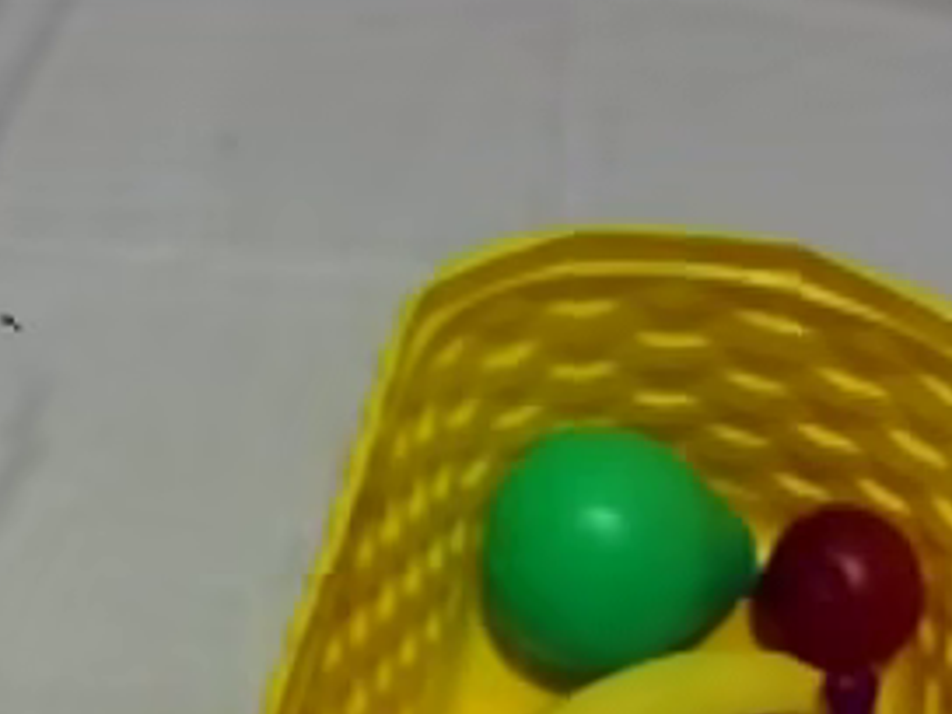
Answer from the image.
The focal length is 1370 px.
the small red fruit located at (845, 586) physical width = 4.4 cm.
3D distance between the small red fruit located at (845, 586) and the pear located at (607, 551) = 6.7 cm.
